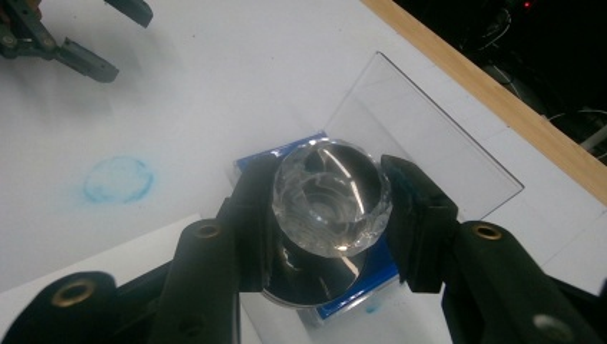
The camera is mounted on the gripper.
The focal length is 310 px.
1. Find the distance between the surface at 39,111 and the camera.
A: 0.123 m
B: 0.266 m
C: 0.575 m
B
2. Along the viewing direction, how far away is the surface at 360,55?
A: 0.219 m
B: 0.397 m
B
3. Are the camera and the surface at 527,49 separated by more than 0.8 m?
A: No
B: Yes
B
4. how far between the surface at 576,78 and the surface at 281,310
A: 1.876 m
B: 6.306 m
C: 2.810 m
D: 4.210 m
A
